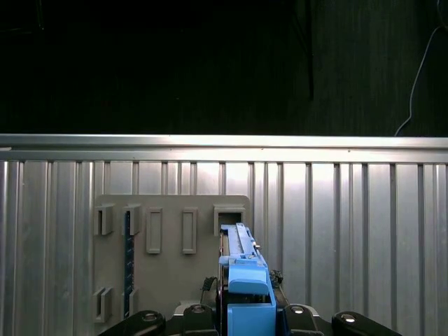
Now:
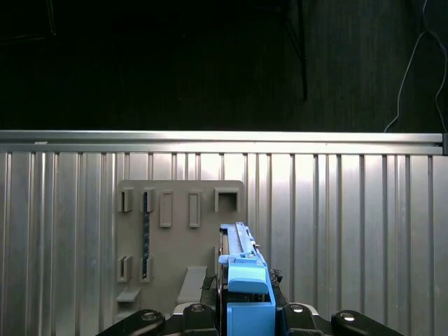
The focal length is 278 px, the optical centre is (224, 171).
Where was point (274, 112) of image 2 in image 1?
[277, 112]
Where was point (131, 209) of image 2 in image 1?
[112, 231]
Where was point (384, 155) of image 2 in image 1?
[420, 164]
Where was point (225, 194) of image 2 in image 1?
[227, 214]
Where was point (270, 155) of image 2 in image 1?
[281, 164]
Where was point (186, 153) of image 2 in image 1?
[179, 162]
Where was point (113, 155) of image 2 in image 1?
[90, 164]
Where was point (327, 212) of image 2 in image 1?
[351, 233]
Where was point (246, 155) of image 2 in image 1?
[253, 164]
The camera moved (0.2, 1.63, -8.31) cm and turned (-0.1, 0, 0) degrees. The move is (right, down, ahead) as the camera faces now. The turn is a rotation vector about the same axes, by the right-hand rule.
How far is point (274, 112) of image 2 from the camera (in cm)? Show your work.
Match in image 1: (277, 112)
Lens distortion: small
With the camera's turn undone = (277, 112) rotated by (0.1, 0, 0) degrees = (277, 111)
Parallax in x = 277 - 274 = 3 px, too small to triangulate
Depth: about 122.1 cm
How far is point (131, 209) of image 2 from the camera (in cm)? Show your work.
Match in image 1: (112, 231)
Lens distortion: small
With the camera's turn undone = (112, 231) rotated by (0.1, 0, 0) degrees = (112, 230)
Parallax in y = 230 - 209 = 21 px
Pixels from centre = 230 - 171 = 59 px
Depth = (focal length * move down - pixels from centre * move ahead) / parallax = (278 * 1.63 - 59 * (-8.31)) / 21 = (453.14 - (-490.29)) / 21 = 943.43 / 21 = 44.9 cm
